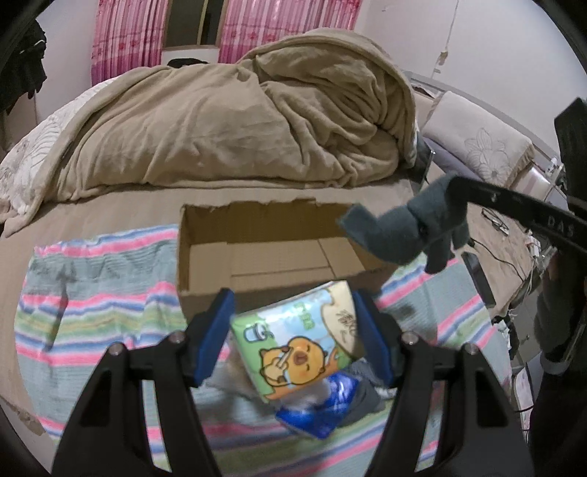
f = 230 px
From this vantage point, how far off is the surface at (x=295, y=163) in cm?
45.8 cm
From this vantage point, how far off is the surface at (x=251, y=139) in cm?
40.9 cm
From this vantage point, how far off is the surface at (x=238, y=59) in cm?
192.8 cm
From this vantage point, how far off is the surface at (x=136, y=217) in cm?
33.5 cm
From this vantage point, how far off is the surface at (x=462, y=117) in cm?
92.1 cm
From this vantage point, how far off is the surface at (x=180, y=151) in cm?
36.6 cm
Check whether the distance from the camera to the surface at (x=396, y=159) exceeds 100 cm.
No
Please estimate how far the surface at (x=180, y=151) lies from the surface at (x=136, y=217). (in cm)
14.7 cm
